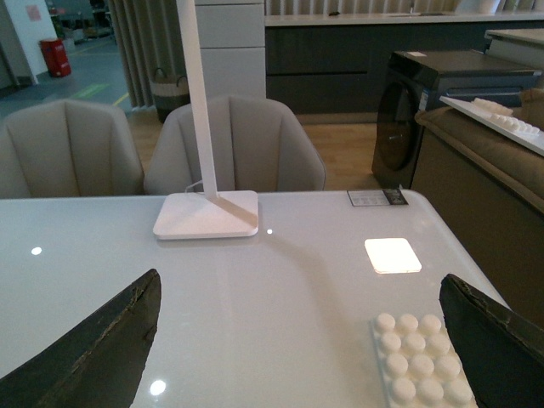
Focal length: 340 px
How far does the camera sit from pixel (96, 330)? (in cm)
Answer: Roughly 7.3 centimeters.
Judging by depth only, is pixel (237, 235) nearer to the viewer than pixel (257, 179)? True or false?
Answer: True.
closest to cam between pixel (138, 329) and pixel (299, 342)?
Answer: Pixel (138, 329).
What's the range from the camera to pixel (415, 277)? (in cm)
Answer: Roughly 61.8 centimeters.
For this image, determine the depth of pixel (323, 344). (in cm)
Answer: Roughly 50.4 centimeters.
Distance, pixel (237, 235) to pixel (299, 342)? (in cm)
Answer: Roughly 27.9 centimeters.
Measure the straight-line distance from pixel (323, 344) to pixel (138, 329). (in cm)
Answer: Roughly 46.6 centimeters.
